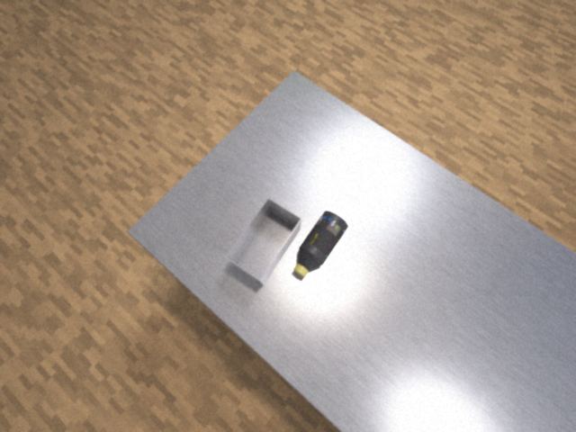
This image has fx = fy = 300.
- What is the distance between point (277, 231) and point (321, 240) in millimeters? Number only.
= 113
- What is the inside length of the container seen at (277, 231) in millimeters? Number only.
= 139
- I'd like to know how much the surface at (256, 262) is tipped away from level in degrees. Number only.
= 0
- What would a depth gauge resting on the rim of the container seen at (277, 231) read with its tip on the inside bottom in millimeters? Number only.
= 80
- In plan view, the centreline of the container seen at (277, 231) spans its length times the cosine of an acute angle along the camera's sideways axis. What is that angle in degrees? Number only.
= 57
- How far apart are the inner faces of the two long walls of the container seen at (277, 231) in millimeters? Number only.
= 76
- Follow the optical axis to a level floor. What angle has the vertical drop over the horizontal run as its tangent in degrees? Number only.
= 71
